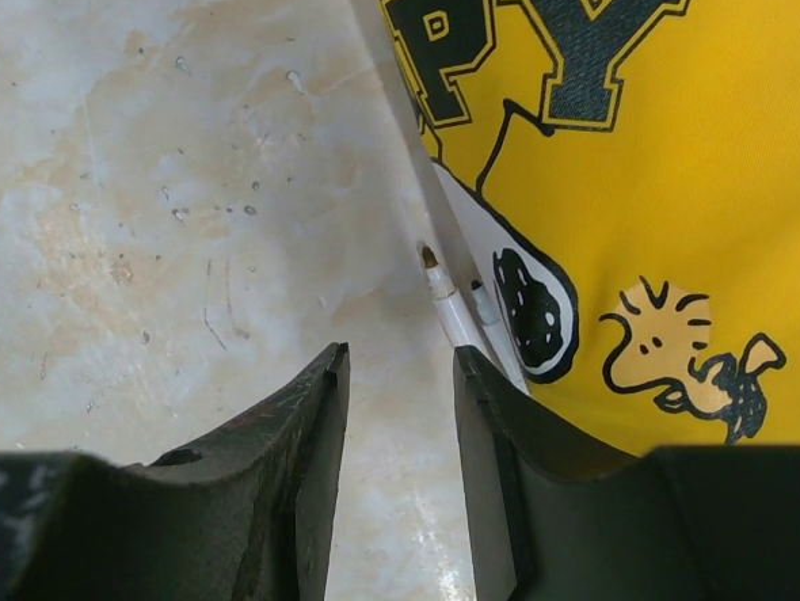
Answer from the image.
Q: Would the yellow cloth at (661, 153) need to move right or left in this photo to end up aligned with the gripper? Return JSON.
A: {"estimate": "left"}
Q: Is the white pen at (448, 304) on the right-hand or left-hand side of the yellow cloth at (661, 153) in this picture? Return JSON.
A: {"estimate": "left"}
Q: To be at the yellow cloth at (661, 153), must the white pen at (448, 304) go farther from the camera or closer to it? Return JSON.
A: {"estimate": "closer"}
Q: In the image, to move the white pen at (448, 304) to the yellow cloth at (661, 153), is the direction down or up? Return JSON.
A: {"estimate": "up"}
